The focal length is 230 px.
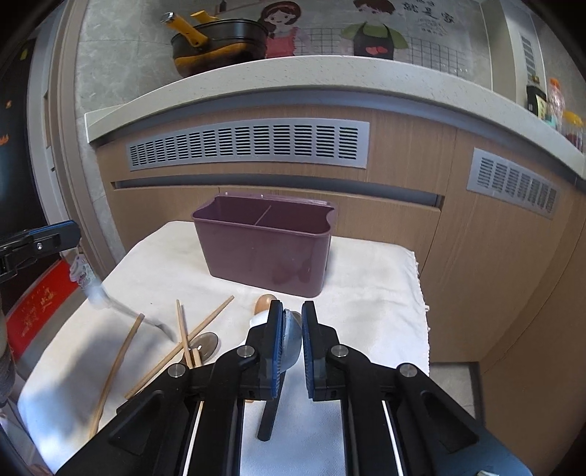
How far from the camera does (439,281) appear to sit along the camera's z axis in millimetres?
414

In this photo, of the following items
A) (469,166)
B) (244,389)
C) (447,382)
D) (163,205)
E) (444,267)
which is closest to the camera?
(244,389)

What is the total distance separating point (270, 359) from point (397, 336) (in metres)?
0.21

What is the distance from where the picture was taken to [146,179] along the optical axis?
0.49 m

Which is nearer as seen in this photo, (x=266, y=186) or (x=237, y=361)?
(x=237, y=361)

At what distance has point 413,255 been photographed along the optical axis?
14.59 inches

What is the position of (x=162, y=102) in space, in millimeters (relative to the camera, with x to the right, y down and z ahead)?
(-264, -299, 332)

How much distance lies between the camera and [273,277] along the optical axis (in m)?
0.30

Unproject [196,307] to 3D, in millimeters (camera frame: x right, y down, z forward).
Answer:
(-133, 82, 288)

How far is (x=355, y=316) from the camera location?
0.876 feet

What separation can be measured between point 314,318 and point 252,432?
0.15 metres

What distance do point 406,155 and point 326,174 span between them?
0.14 meters

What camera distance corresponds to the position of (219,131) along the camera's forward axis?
0.37 meters

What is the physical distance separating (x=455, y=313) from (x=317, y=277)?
1.434ft

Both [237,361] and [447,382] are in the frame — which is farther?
[447,382]

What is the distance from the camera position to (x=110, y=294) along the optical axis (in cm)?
29.7

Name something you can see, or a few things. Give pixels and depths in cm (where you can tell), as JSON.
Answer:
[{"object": "purple two-compartment holder", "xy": [264, 245], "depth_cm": 27.0}, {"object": "white cloth", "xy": [366, 293], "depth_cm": 29.6}, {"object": "thin utensil handle", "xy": [88, 278]}]

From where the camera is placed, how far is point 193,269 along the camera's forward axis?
354 millimetres
